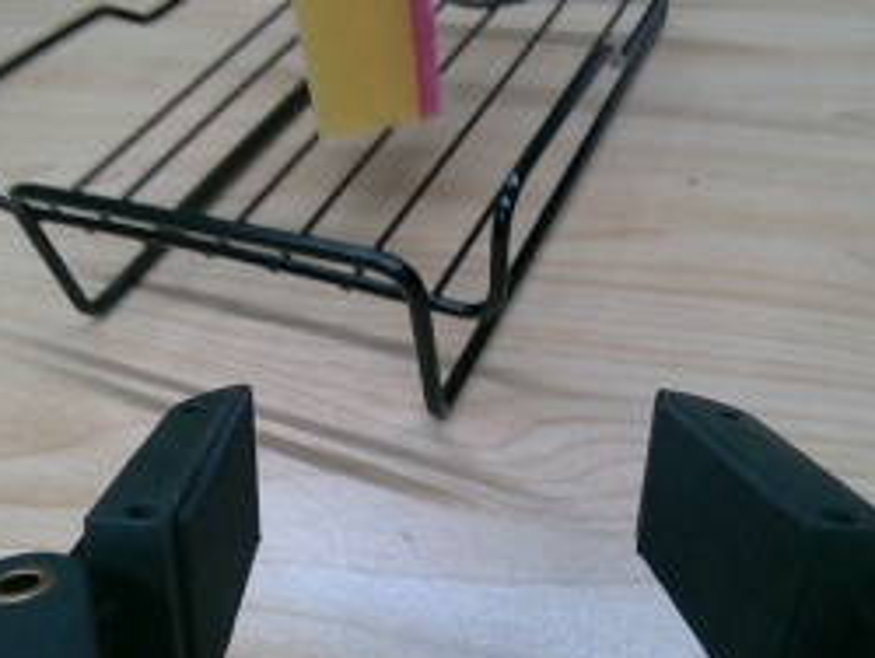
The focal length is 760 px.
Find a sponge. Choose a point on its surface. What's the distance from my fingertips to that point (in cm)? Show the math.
Where the fingertips would meet: at (447, 464), depth ~ 11.2 cm
Sponge: at (365, 61), depth ~ 17.2 cm
Forward = object depth - fingertip depth = 17.2 - 11.2 = 6.0 cm
Right of the fingertips ~ -1.4 cm
Down from the fingertips ~ -8.8 cm
Straight-line distance = sqrt(forward**2 + right**2 + down**2) = sqrt(6.0**2 + (-1.4)**2 + (-8.8)**2) = 10.7 cm
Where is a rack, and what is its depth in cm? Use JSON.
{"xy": [225, 239], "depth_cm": 15.1}
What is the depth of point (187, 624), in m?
0.073
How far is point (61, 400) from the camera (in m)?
0.195
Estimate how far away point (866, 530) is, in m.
0.069
